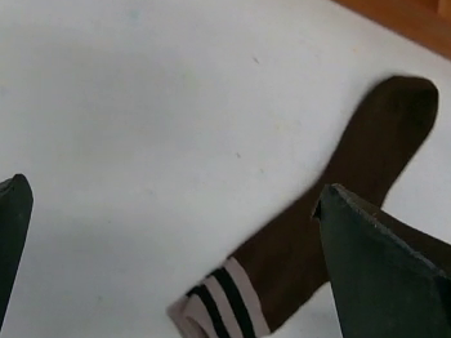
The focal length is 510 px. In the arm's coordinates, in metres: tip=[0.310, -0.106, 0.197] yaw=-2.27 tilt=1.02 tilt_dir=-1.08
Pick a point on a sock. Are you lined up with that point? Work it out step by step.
Sock: at (271, 275)
Going straight down, the gripper lands at: (30, 168)
Gap right in the image ≈ 0.186 m
Gap up in the image ≈ -0.086 m
Image right, in the arm's axes = (cos(yaw), sin(yaw)) = (cos(-2.27), sin(-2.27)) = (-0.644, -0.765)
Image up, in the arm's axes = (-sin(yaw), cos(yaw)) = (0.765, -0.644)
Move = gap right × image right + gap up × image up = 0.186 × (-0.644, -0.765) + (-0.086) × (0.765, -0.644) = (-0.186, -0.087) m
Goal = tip + move = (0.310, -0.106) + (-0.186, -0.087) = (0.124, -0.193) m
Distance to move = √((-0.186)² + (-0.087)²) = 0.205 m
Lined up (within 0.02 m)? 0.205 ≥ 0.02, so no
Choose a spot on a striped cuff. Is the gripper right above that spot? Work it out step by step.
Striped cuff: at (217, 318)
Going straight down, the gripper lands at: (30, 168)
Gap right in the image ≈ 0.138 m
Gap up in the image ≈ -0.113 m
Image right, in the arm's axes = (cos(yaw), sin(yaw)) = (cos(-2.27), sin(-2.27)) = (-0.644, -0.765)
Image up, in the arm's axes = (-sin(yaw), cos(yaw)) = (0.765, -0.644)
Move = gap right × image right + gap up × image up = 0.138 × (-0.644, -0.765) + (-0.113) × (0.765, -0.644) = (-0.175, -0.033) m
Goal = tip + move = (0.310, -0.106) + (-0.175, -0.033) = (0.135, -0.139) m
Distance to move = √((-0.175)² + (-0.033)²) = 0.178 m
Lined up (within 0.02 m)? 0.178 ≥ 0.02, so no
